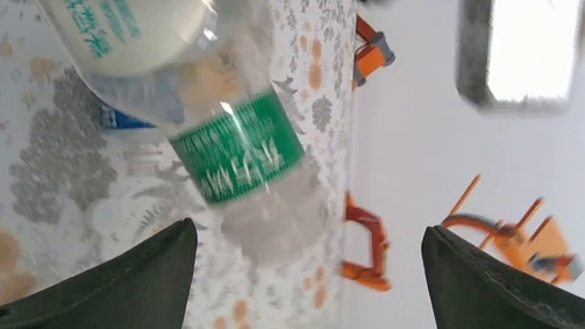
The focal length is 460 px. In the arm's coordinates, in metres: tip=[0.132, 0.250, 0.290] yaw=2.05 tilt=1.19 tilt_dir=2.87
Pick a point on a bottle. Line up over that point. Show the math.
Bottle: pixel (168, 37)
Spot straight below the gripper: (274, 223)
Error right in the picture ≈ -0.033 m
Error up in the picture ≈ 0.058 m
Picture right, in the arm's axes = (cos(yaw), sin(yaw)) = (cos(2.05), sin(2.05)) = (-0.461, 0.887)
Picture up, in the arm's axes = (-sin(yaw), cos(yaw)) = (-0.887, -0.461)
Move = error right × picture right + error up × picture up = -0.033 × (-0.461, 0.887) + 0.058 × (-0.887, -0.461) = (-0.036, -0.056) m
New position = tip + move = (0.132, 0.250) + (-0.036, -0.056) = (0.096, 0.194) m
Length of the move = √((-0.036)² + (-0.056)²) = 0.067 m
Already lined up (within 0.02 m)? 0.067 ≥ 0.02, so no
